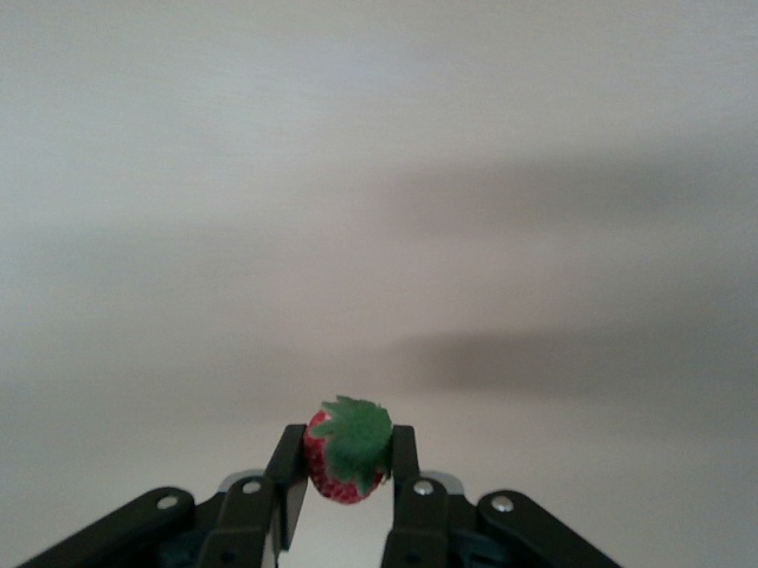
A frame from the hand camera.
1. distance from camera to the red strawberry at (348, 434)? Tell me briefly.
Seen from the camera, the red strawberry at (348, 434) lies at a depth of 13.7 centimeters.
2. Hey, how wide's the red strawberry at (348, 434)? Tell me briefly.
Width-wise, the red strawberry at (348, 434) comes in at 2.5 centimeters.
